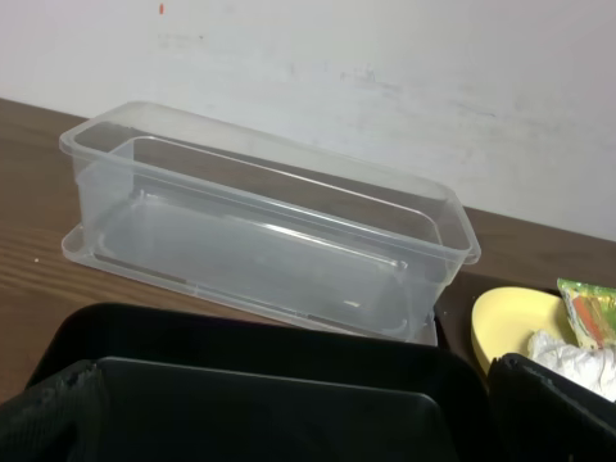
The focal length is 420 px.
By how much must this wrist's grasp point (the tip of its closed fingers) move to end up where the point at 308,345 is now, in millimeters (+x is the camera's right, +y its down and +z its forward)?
(4, 45, 191)

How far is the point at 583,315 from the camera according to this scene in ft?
1.325

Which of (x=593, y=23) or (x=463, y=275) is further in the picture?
(x=593, y=23)

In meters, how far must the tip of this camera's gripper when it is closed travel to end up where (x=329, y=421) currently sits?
0.201

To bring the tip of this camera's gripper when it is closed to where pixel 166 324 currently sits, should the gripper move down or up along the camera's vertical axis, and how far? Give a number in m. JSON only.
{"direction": "down", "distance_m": 0.027}

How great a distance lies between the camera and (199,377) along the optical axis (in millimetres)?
276

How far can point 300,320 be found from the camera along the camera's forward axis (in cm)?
34.3

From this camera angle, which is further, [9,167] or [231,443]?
[9,167]

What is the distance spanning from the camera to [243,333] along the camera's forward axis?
0.277 m

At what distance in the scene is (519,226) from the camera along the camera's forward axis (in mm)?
623

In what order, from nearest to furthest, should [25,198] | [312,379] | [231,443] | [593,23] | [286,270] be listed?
1. [231,443]
2. [312,379]
3. [286,270]
4. [25,198]
5. [593,23]

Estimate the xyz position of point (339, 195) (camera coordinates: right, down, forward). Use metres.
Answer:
(0.031, -0.035, 0.414)

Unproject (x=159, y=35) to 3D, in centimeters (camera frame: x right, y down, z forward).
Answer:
(-18.8, -24.8, 52.0)

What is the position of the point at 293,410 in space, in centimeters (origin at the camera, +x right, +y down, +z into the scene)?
(-1.0, 11.8, 27.4)

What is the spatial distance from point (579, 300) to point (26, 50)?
0.722m

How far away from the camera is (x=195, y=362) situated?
28.2 centimetres

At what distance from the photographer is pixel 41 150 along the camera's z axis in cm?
48.5

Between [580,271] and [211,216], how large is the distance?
49.4 centimetres

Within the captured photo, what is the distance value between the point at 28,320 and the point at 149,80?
1.233ft

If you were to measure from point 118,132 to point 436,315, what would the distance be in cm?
33.3

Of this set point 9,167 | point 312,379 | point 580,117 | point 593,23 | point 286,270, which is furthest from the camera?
point 580,117

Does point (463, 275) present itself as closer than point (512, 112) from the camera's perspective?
Yes

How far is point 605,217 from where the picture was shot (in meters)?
0.646

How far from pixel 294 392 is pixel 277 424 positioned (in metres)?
0.028

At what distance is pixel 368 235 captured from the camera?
291 mm

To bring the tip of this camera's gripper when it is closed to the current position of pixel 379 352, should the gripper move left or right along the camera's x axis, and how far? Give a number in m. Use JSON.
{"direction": "right", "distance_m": 0.054}

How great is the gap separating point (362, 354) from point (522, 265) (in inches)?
12.91
